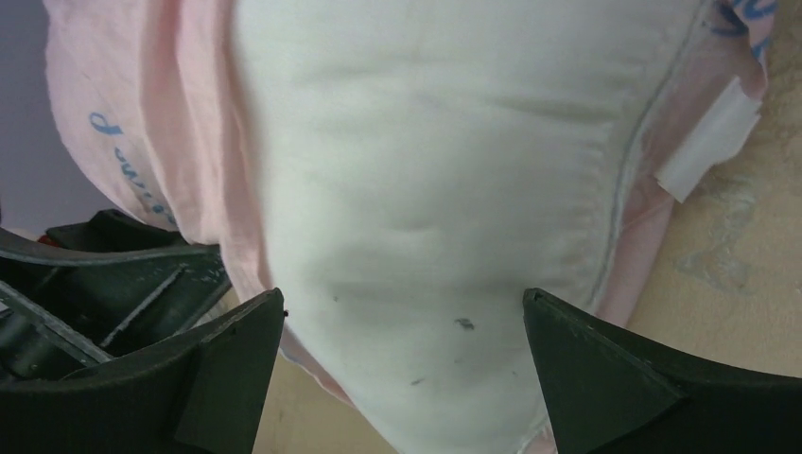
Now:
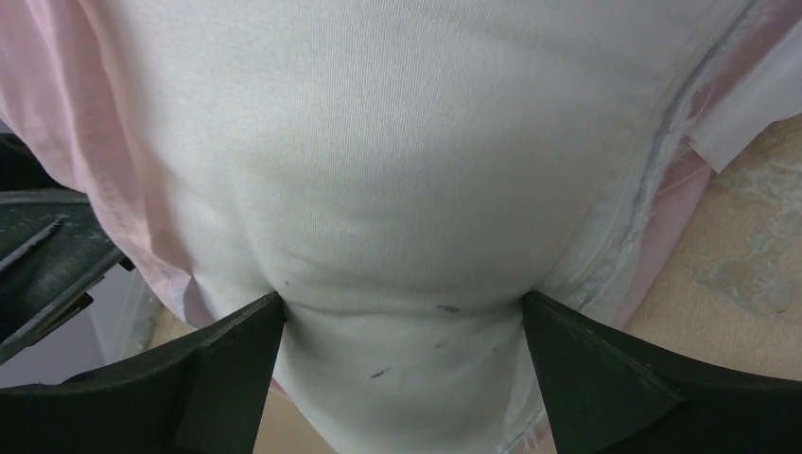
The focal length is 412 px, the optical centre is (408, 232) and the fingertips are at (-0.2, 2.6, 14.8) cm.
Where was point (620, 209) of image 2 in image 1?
[601, 219]
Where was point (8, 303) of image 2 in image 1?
[142, 335]
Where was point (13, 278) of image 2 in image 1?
[148, 315]
